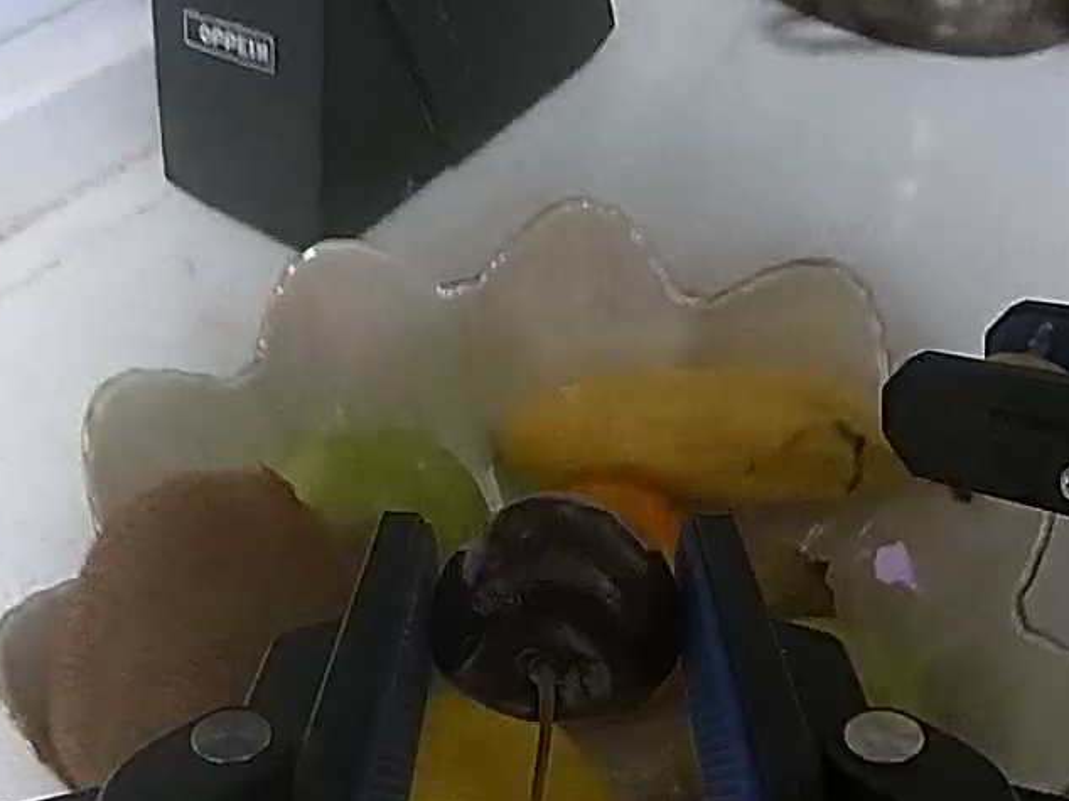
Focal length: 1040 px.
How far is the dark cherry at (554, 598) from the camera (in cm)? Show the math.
Actual size: about 2.4 cm
Opposite edges: (554, 496), (554, 714)
Size in the image = 714 - 496 = 218 px
Depth = focal length * actual size / size in the image = 1040 * 2.4 / 218 = 11.4 cm
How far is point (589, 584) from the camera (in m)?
0.107
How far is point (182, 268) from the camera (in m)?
0.325
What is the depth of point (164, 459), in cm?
20.0
